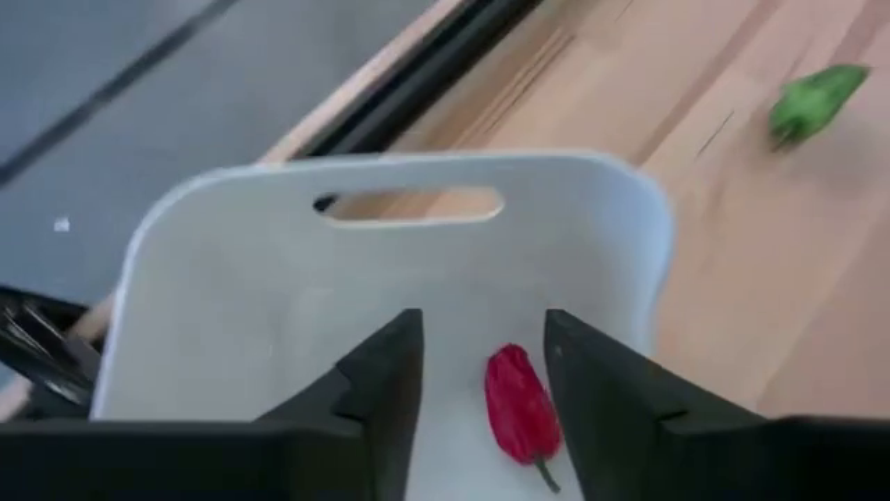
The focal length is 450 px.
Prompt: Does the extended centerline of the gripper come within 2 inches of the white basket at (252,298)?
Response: no

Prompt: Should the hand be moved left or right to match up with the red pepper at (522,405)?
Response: right

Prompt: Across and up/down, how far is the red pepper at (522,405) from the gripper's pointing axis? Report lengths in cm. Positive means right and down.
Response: (1.6, 5.0)

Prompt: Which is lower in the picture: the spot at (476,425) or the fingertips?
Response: the spot at (476,425)

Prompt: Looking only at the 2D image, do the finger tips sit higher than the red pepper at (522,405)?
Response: yes

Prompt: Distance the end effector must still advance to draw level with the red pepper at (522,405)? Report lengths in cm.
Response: 3.5

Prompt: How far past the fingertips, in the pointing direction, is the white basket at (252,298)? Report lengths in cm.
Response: 5.1

